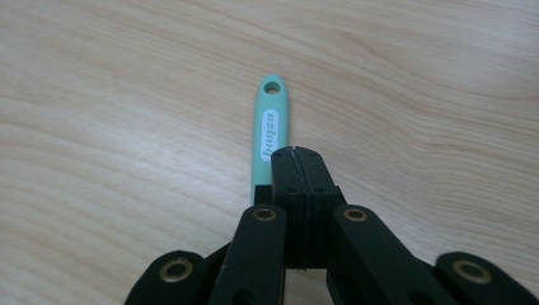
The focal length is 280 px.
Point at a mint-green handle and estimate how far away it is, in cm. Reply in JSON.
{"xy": [273, 123], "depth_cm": 10.3}
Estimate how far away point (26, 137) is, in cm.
13.3
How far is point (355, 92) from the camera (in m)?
0.131
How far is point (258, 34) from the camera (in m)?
0.148
